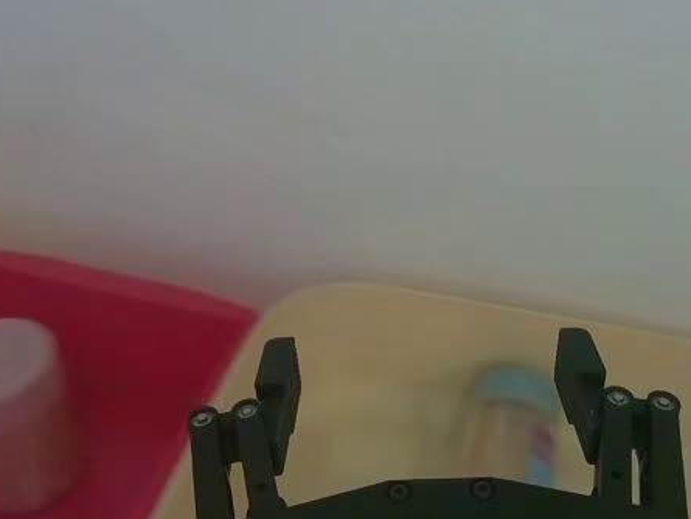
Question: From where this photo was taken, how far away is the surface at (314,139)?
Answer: About 28.2 centimeters.

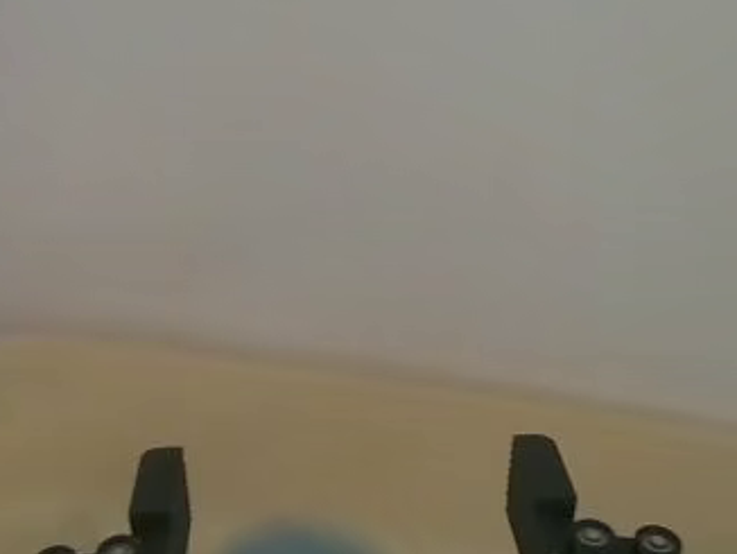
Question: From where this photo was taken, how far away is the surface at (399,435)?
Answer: About 28.3 centimeters.

